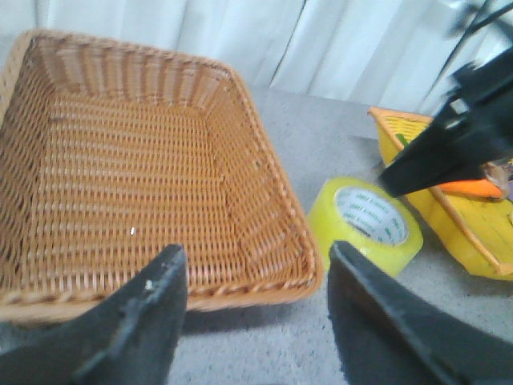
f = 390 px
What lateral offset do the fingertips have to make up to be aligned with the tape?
Just about 0.114 m right.

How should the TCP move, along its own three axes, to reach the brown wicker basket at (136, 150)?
Go 0.121 m left, 0.047 m down and 0.300 m forward.

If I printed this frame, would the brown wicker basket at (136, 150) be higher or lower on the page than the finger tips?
In the frame, the brown wicker basket at (136, 150) appears higher than the finger tips.

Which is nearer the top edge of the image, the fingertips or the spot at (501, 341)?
The fingertips are nearer the top of the image than the spot at (501, 341).

